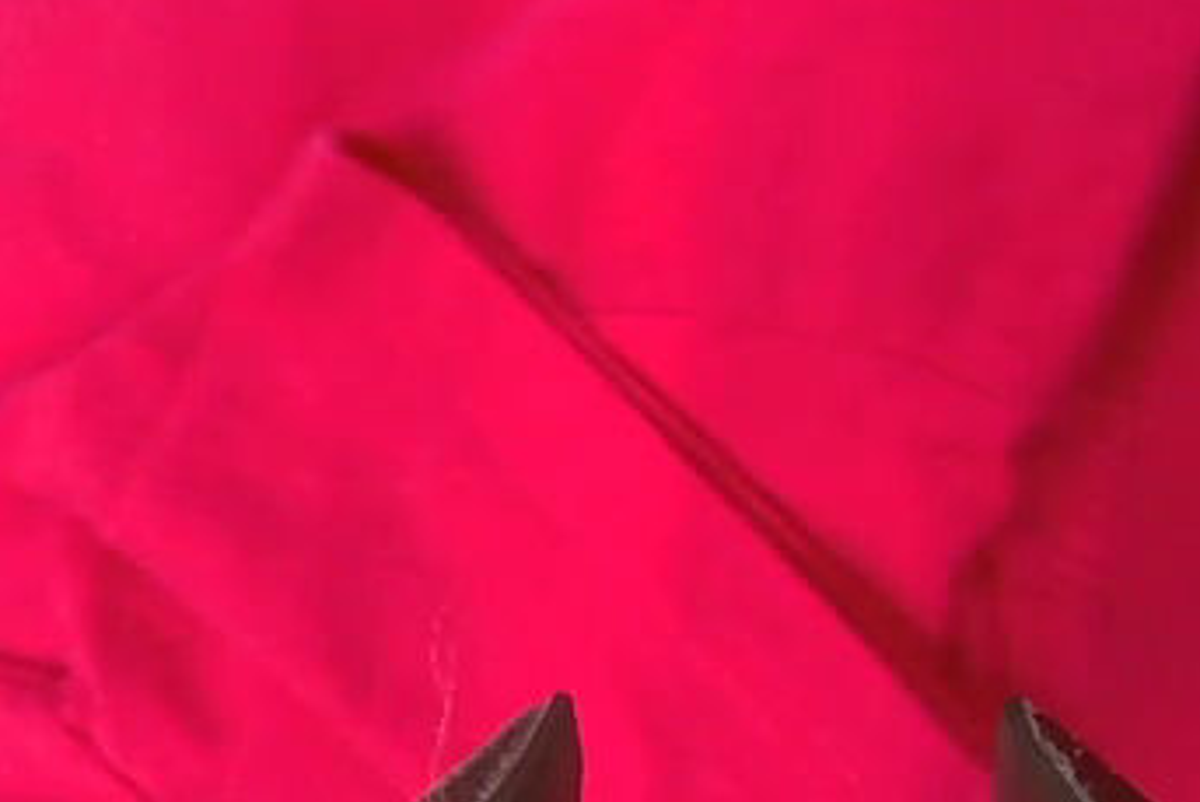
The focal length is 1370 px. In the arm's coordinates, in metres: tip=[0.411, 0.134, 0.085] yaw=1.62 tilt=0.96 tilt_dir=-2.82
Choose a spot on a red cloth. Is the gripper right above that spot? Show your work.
Red cloth: at (743, 313)
Spot straight below the gripper: (926, 707)
Offset right in the image ~ -0.029 m
Offset up in the image ~ 0.062 m
Image right, in the arm's axes = (cos(yaw), sin(yaw)) = (cos(1.62), sin(1.62)) = (-0.049, 0.999)
Image up, in the arm's axes = (-sin(yaw), cos(yaw)) = (-0.999, -0.049)
Move = offset right * image right + offset up * image up = -0.029 * (-0.049, 0.999) + 0.062 * (-0.999, -0.049) = (-0.061, -0.032) m
Goal = tip + move = (0.411, 0.134) + (-0.061, -0.032) = (0.350, 0.102) m
Distance to move = sqrt((-0.061)**2 + (-0.032)**2) = 0.069 m
Lined up (within 0.02 m)? 0.069 >= 0.02, so no
